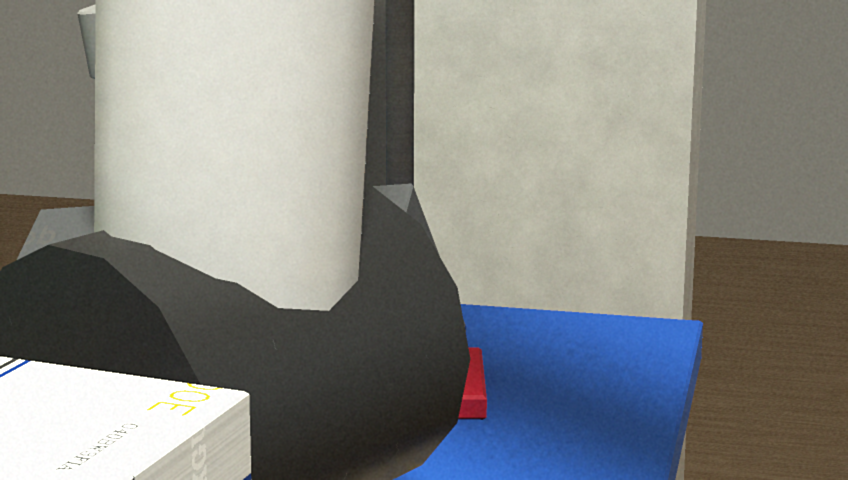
viewer distance to the surface at (423, 408) (m)	0.526
3D dist the surface at (218, 245) to the surface at (406, 159) (m)	0.496
nearer of the surface at (395, 175) and the surface at (713, 282)	surface at (395, 175)
the surface at (218, 245) range from camera (m)	0.472
